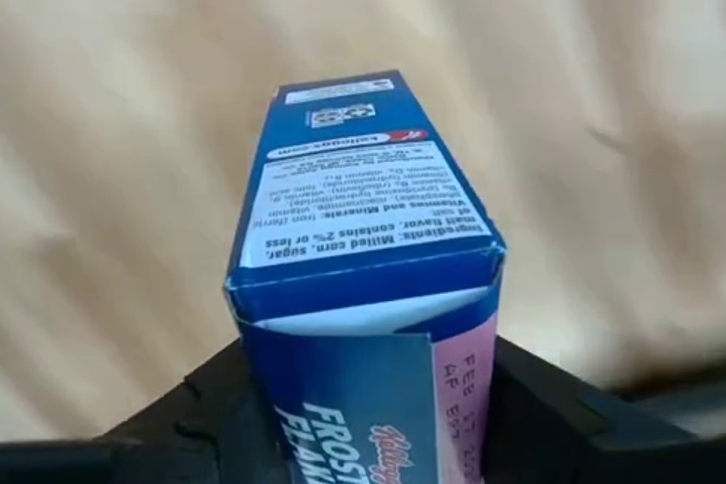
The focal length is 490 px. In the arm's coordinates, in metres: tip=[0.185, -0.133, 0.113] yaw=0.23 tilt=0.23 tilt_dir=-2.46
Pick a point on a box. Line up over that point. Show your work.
Box: at (363, 289)
Where the gripper would land: (410, 182)
Error right in the image: about 0.002 m
Error up in the image: about 0.034 m (measured parallel to the ground, though from here the point appears below the landing spot)
Image right, in the arm's axes = (cos(yaw), sin(yaw)) = (cos(0.23), sin(0.23)) = (0.974, 0.228)
Image up, in the arm's axes = (-sin(yaw), cos(yaw)) = (-0.228, 0.974)
Move = error right * image right + error up * image up = 0.002 * (0.974, 0.228) + 0.034 * (-0.228, 0.974) = (-0.006, 0.034) m
Target = tip + move = (0.185, -0.133) + (-0.006, 0.034) = (0.179, -0.099) m
Distance to move = sqrt((-0.006)^2 + 0.034^2) = 0.035 m
Already lined up (within 0.02 m)? 0.035 >= 0.02, so no
